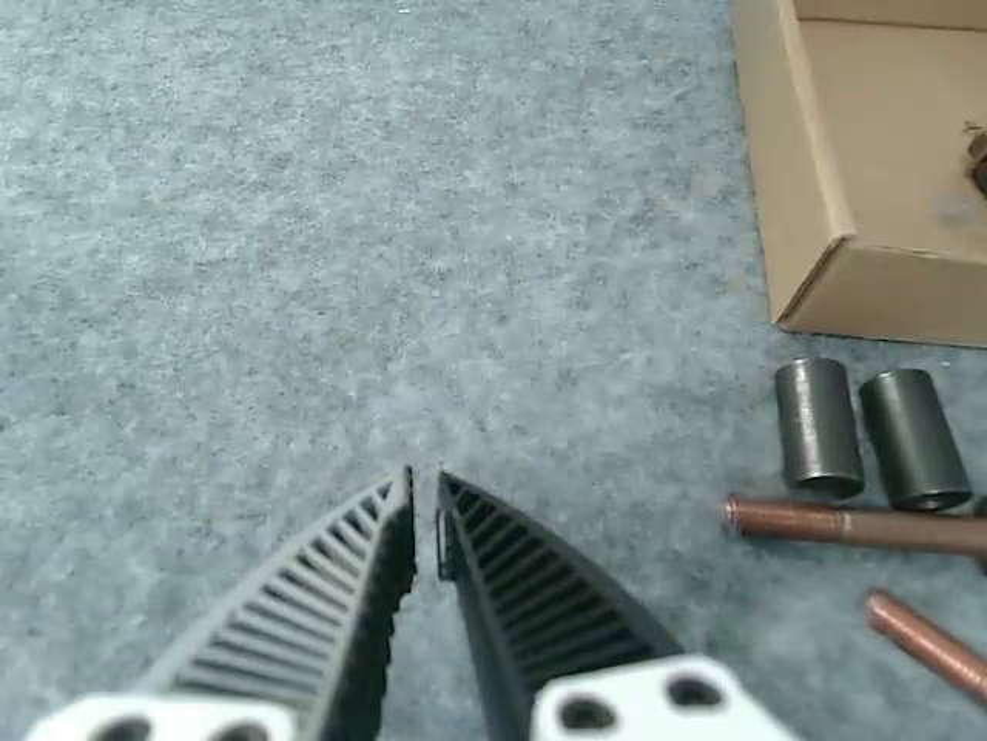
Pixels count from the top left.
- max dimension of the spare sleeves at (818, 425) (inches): 1.3
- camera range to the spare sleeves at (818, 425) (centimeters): 17.2
